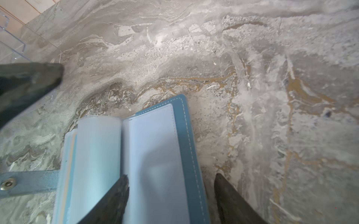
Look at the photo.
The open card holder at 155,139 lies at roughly 107 mm from the camera.
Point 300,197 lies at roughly 81 mm from the camera.
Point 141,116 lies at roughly 121 mm from the camera.
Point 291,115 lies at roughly 95 mm from the camera.
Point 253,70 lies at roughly 114 mm from the camera.
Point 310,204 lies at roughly 79 mm from the camera.
